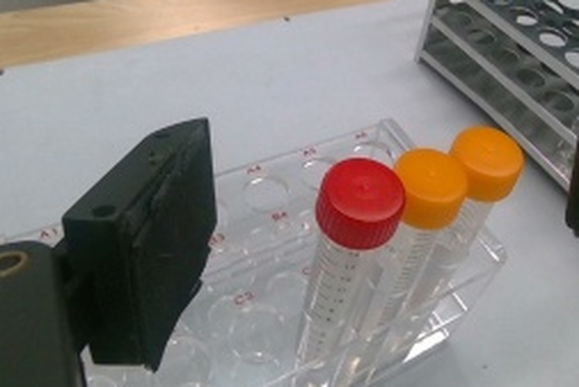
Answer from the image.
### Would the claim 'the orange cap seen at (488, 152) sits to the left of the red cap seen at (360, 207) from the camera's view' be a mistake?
Yes

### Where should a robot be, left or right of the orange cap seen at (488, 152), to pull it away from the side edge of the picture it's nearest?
Left

